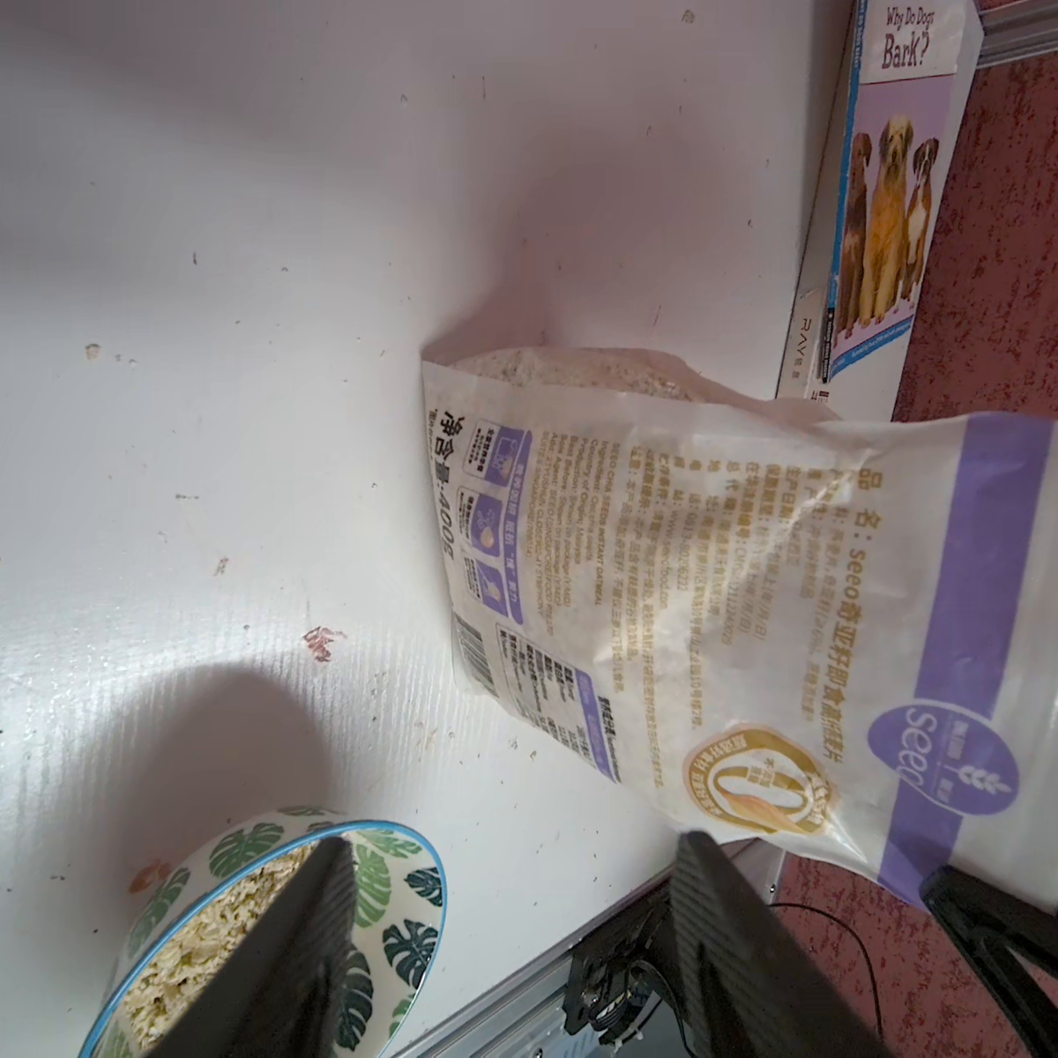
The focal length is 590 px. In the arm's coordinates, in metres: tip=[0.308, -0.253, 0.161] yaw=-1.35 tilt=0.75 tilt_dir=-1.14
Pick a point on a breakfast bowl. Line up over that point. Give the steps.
Breakfast bowl: pixel (398, 870)
Where the gripper would land: (218, 575)
Gap right in the image ≈ 0.037 m
Gap up in the image ≈ -0.116 m
Image right, in the arm's axes = (cos(yaw), sin(yaw)) = (cos(-1.35), sin(-1.35)) = (0.219, -0.976)
Image up, in the arm's axes = (-sin(yaw), cos(yaw)) = (0.976, 0.219)
Move = gap right × image right + gap up × image up = 0.037 × (0.219, -0.976) + (-0.116) × (0.976, 0.219) = (-0.105, -0.062) m
Goal = tip + move = (0.308, -0.253) + (-0.105, -0.062) = (0.203, -0.315) m
Length of the move = √((-0.105)² + (-0.062)²) = 0.122 m
Already lined up (within 0.02 m)? 0.122 ≥ 0.02, so no
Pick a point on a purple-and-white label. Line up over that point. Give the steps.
Purple-and-white label: pixel (728, 594)
Where the gripper would land: (218, 575)
Gap right in the image ≈ 0.091 m
Gap up in the image ≈ 0.010 m, after correcting for the viewing angle (in raw pixels, the point is below the landing spot)
Image right, in the arm's axes = (cos(yaw), sin(yaw)) = (cos(-1.35), sin(-1.35)) = (0.219, -0.976)
Image up, in the arm's axes = (-sin(yaw), cos(yaw)) = (0.976, 0.219)
Move = gap right × image right + gap up × image up = 0.091 × (0.219, -0.976) + 0.010 × (0.976, 0.219) = (0.030, -0.087) m
Goal = tip + move = (0.308, -0.253) + (0.030, -0.087) = (0.338, -0.340) m
Length of the move = √(0.030² + (-0.087)²) = 0.092 m
Already lined up (within 0.02 m)? 0.092 ≥ 0.02, so no
